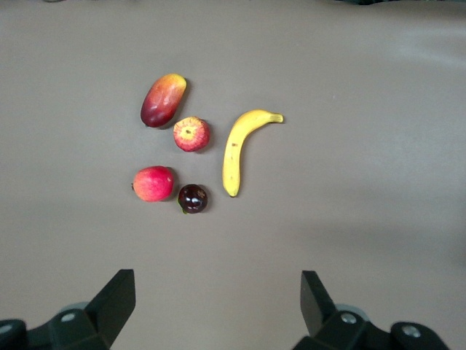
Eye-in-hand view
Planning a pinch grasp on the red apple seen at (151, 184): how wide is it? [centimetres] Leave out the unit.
8
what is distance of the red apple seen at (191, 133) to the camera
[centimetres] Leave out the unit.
54
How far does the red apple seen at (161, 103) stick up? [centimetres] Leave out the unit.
5
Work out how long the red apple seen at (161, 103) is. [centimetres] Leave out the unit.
12
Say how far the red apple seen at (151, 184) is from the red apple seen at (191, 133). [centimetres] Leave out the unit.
13
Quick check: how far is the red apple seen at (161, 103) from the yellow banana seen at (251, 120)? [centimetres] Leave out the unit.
18
